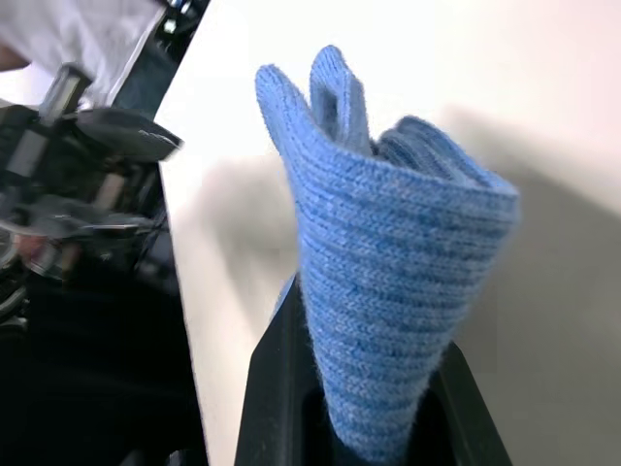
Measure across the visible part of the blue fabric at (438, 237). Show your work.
Actual span ≈ 3.2 cm
Opposite edges: (299, 268), (517, 220)
Span in pixels = √((517 - 299)² + (268 - 220)²) = 223 px
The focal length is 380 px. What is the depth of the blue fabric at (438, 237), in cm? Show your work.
Distance = focal length · actual span / span in pixels = 380 · 3.2 / 223 = 5.5 cm
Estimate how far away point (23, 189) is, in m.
0.174
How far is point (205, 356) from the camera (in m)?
0.236
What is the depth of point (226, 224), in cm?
26.7
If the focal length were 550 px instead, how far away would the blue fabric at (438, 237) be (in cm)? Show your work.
Distance = focal length · actual span / span in pixels = 550 · 3.2 / 223 = 7.9 cm
